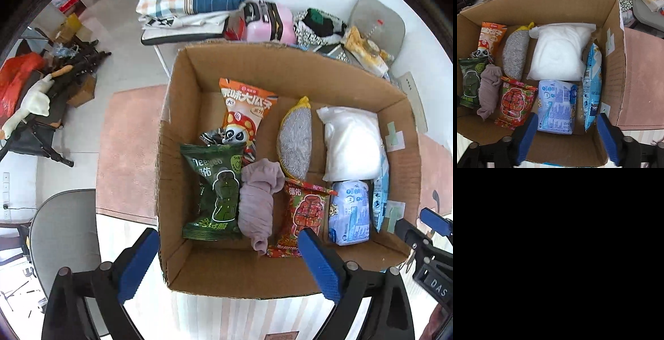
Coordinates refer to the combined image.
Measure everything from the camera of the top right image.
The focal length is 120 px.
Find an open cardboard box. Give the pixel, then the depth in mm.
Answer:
[615,72], 162 mm

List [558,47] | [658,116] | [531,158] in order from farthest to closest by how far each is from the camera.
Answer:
[658,116]
[558,47]
[531,158]

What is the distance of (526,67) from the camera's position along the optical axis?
0.254 metres

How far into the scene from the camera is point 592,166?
0.425 feet

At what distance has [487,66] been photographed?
218 mm

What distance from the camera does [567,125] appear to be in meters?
0.200

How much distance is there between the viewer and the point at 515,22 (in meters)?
0.245

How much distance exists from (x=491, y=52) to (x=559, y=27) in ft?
0.537

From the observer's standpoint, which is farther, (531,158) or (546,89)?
(546,89)

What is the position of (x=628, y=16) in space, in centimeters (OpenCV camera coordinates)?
(43.4, -44.1, 60.8)

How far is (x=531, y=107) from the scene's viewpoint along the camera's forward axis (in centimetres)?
23.7

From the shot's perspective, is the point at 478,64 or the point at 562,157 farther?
the point at 478,64

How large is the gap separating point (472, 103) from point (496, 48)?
5.51 inches

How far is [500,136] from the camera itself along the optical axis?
188 millimetres

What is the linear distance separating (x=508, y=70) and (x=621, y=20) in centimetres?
22.3

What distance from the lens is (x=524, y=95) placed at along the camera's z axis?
223 millimetres

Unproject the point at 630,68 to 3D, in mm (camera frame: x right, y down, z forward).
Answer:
(156, -35, 240)

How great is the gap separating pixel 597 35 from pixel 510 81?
203mm
